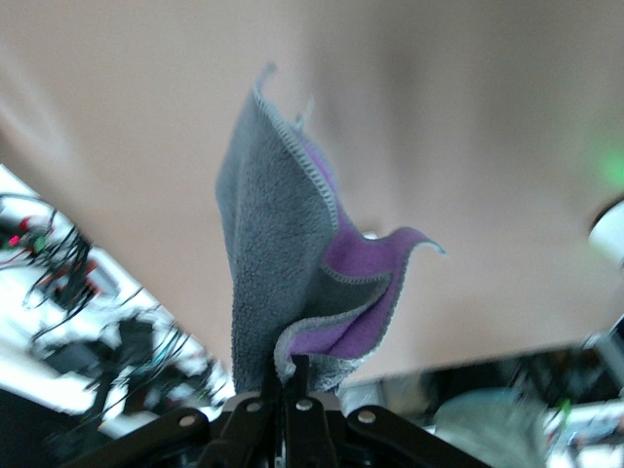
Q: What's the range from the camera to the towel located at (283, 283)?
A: About 16.2 cm
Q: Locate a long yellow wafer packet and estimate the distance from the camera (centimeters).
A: Not in the image
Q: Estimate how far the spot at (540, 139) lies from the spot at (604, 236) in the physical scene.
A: About 33.5 cm
